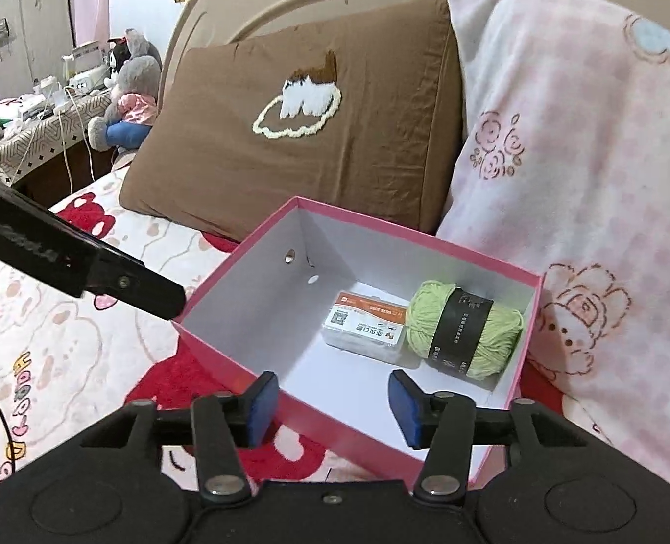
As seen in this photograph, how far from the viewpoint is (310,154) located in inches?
15.99

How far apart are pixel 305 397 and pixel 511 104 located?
336mm

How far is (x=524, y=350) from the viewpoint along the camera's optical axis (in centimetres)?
24.3

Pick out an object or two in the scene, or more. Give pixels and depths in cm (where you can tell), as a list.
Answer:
- pink box (215, 345)
- pink floral blanket (602, 178): 23.3 cm
- brown pillow (308, 130): 40.4 cm
- orange label (365, 325): 35.7 cm
- green yarn ball (465, 333): 30.4 cm

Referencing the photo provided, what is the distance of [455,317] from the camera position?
0.311 metres

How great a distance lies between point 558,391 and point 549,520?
1.115ft

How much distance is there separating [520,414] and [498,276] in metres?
0.258

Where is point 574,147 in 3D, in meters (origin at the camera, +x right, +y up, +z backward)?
(0.195, 0.105, -0.240)

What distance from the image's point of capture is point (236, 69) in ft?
1.720

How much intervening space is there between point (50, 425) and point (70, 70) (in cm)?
141.3

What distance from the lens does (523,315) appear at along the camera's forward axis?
1.044 ft

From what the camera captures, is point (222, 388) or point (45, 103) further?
point (45, 103)

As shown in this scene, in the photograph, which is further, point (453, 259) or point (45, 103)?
point (45, 103)

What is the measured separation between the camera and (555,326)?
0.966 ft

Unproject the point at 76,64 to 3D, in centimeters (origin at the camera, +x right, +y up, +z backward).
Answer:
(-101.2, 84.8, -100.1)

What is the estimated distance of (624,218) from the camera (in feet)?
0.746

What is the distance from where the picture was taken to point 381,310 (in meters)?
0.369

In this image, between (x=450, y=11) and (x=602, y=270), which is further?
(x=450, y=11)
